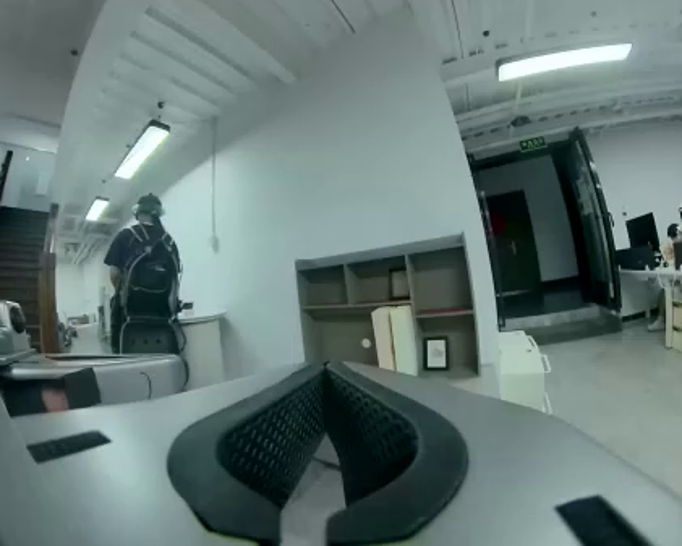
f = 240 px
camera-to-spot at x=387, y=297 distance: 1.23 m
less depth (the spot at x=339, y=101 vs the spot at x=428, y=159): the spot at x=428, y=159
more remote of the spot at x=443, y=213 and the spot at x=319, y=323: the spot at x=319, y=323
